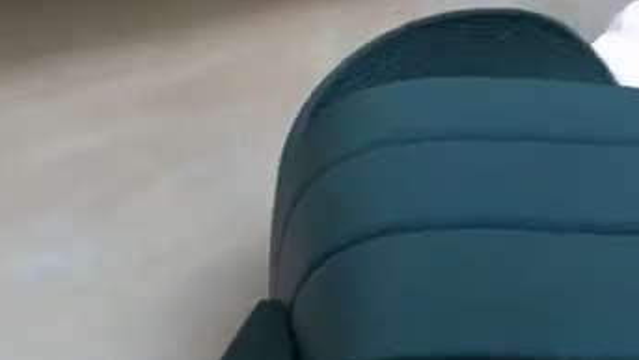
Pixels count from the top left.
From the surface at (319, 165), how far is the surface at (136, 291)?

about 8.2 centimeters

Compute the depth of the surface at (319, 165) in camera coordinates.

about 10.9 centimeters

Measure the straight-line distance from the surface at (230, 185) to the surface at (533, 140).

about 12.1 centimeters

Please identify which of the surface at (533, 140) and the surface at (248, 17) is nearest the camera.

the surface at (533, 140)

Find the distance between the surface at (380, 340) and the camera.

about 7.5 centimeters

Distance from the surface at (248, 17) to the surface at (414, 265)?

about 22.1 centimeters

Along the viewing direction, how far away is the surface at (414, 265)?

about 8.4 centimeters

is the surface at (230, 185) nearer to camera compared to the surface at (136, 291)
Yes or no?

no

